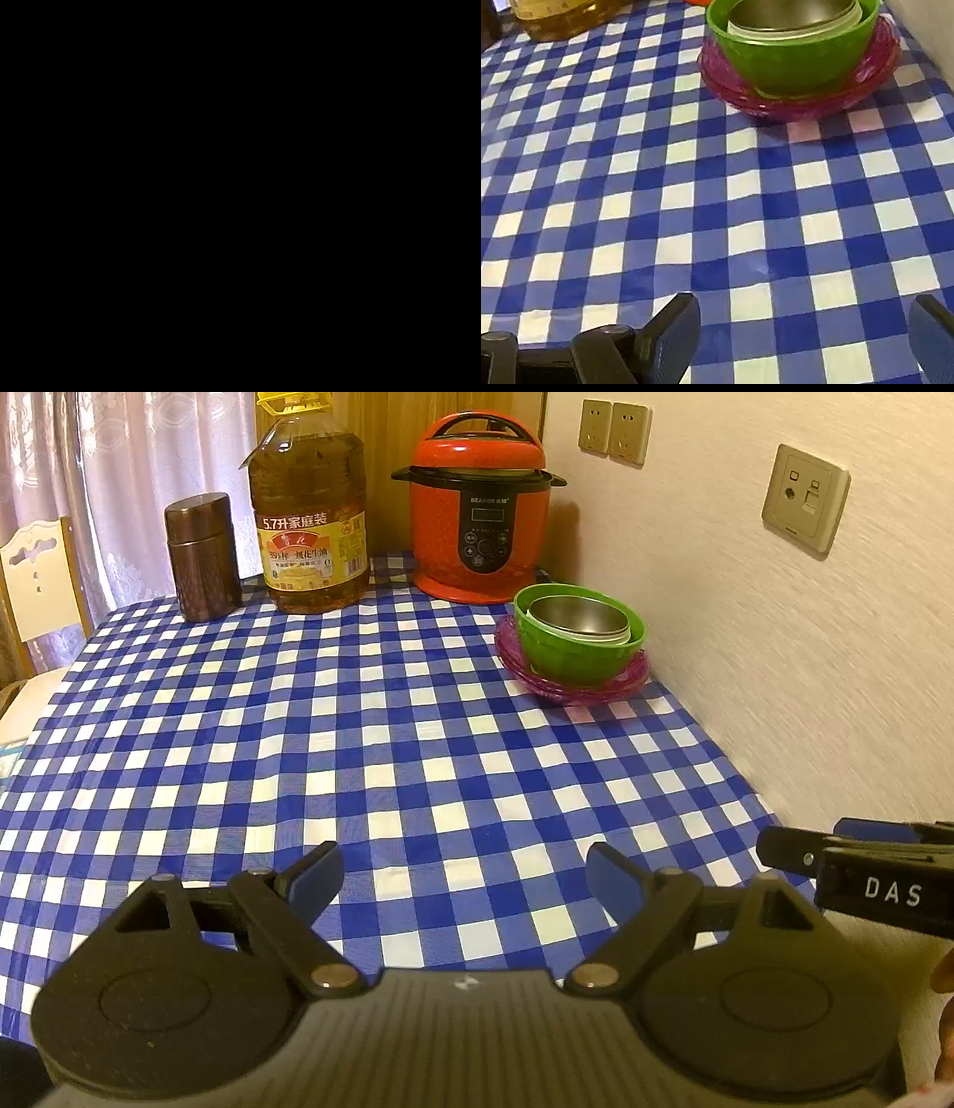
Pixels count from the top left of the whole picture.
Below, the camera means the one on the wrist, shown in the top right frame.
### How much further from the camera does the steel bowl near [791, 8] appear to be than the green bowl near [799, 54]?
0.076 m

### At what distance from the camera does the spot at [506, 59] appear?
0.714 m

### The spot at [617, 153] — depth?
0.503 m

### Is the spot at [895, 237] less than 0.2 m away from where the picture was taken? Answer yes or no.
no

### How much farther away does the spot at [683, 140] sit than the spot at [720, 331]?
0.148 m

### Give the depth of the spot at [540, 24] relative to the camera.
0.693 m

